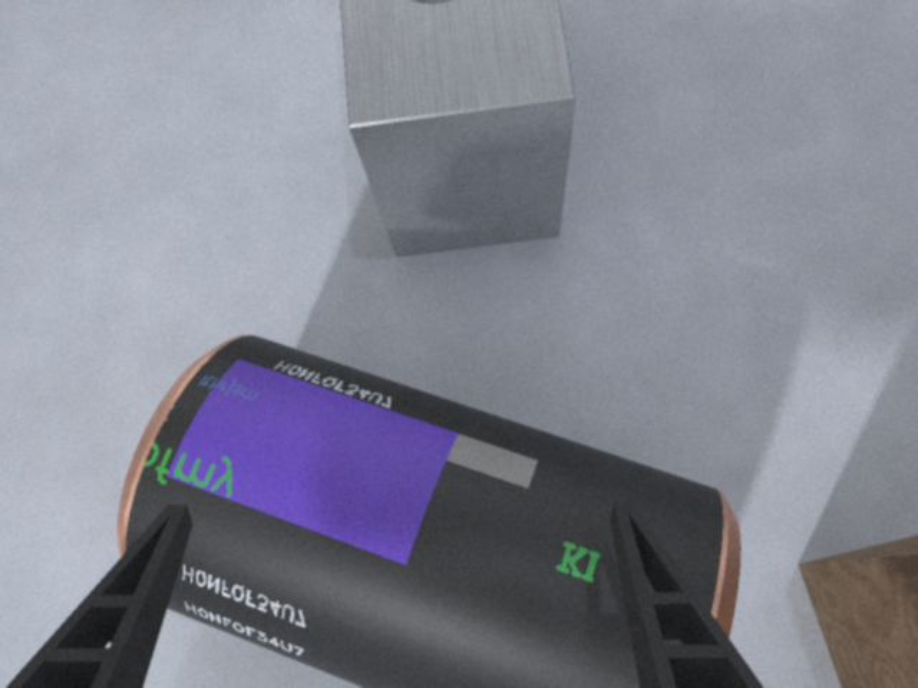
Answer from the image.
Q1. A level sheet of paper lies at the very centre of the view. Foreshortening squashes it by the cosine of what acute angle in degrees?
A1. 18

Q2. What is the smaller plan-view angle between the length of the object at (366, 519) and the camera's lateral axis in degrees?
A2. 20

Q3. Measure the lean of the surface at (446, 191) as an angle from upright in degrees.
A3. 0

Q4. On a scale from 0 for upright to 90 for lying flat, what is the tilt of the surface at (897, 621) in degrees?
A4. 0

